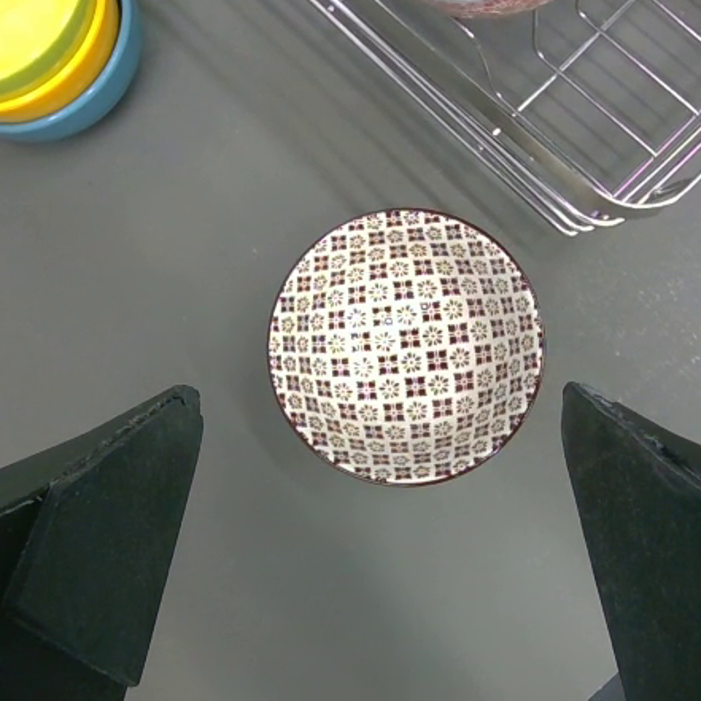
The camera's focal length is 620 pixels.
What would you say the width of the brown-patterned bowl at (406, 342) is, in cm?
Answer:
approximately 11.4 centimeters
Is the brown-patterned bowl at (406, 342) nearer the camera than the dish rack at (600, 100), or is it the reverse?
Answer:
the brown-patterned bowl
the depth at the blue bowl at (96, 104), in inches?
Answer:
approximately 12.4 inches
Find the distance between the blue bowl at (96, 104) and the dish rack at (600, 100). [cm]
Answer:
approximately 26.2 centimeters
